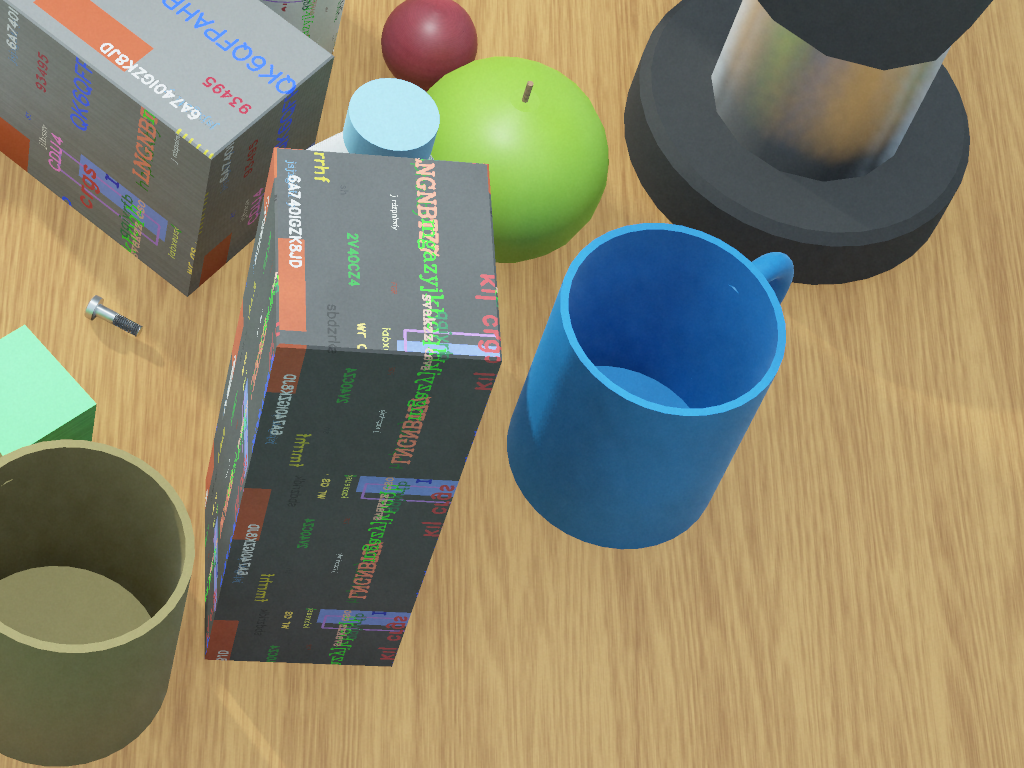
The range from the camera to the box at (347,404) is 794 millimetres.
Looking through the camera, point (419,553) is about 875 millimetres away.
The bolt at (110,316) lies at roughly 993 millimetres from the camera.
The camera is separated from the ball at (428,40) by 1062 millimetres.
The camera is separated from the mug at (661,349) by 1016 millimetres.
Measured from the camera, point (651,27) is 1138 millimetres away.
